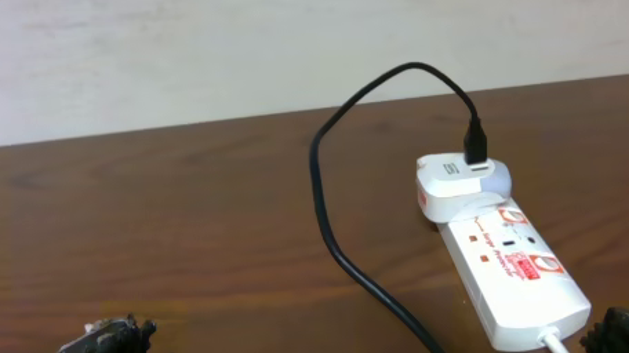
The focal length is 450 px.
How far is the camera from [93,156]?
1.854ft

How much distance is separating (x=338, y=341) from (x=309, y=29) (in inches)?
15.99

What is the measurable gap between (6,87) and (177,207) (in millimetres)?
321

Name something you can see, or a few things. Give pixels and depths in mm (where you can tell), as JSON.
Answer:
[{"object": "white adapter", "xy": [454, 182], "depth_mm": 320}, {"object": "pale wall", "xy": [268, 31], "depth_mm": 566}, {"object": "charger cable", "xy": [355, 272]}, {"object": "socket", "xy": [509, 272], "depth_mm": 273}]

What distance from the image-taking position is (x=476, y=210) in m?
0.322

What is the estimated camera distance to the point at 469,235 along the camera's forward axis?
311mm

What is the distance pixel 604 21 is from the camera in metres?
0.566

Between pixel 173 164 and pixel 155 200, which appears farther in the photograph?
pixel 173 164

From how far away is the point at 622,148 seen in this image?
16.63 inches

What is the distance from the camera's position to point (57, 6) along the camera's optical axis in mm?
546

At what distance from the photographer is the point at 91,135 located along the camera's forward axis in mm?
623

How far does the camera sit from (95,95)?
1.972 ft

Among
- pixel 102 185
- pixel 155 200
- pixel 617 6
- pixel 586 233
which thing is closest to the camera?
pixel 586 233

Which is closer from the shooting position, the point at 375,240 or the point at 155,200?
the point at 375,240

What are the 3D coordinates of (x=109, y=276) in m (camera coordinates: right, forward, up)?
(-0.160, 0.366, -0.079)

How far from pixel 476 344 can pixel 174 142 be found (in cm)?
43.2

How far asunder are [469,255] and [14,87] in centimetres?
58.2

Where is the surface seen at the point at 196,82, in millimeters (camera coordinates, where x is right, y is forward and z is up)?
(-149, 596, 121)
